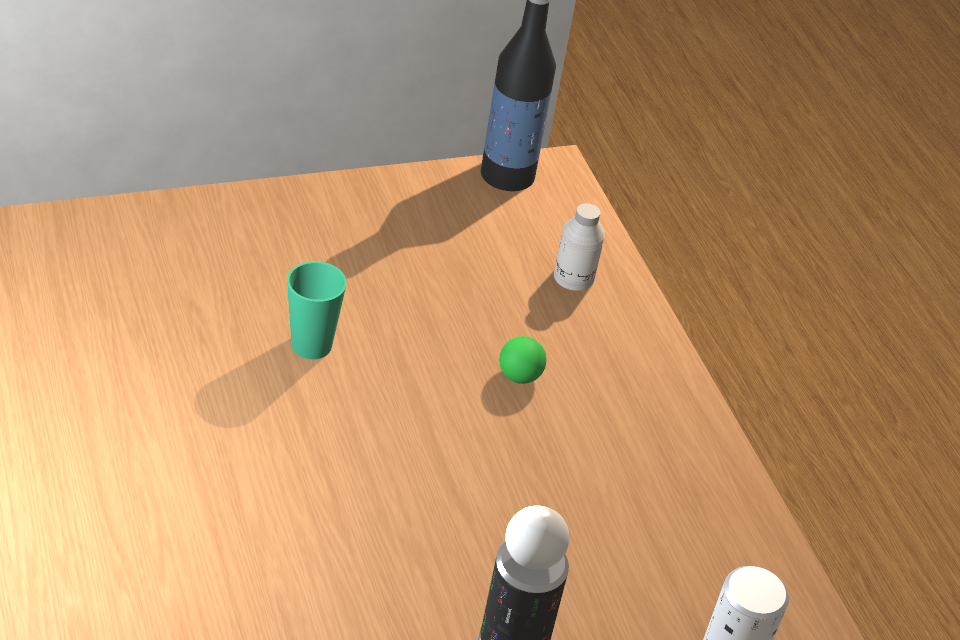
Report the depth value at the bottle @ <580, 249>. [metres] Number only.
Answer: 2.09
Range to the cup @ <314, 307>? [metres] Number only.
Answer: 1.91
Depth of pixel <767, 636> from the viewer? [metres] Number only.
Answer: 1.66
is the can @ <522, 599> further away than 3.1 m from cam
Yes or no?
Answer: no
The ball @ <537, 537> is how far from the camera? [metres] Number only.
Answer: 1.45
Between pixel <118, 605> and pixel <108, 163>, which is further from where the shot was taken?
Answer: pixel <108, 163>
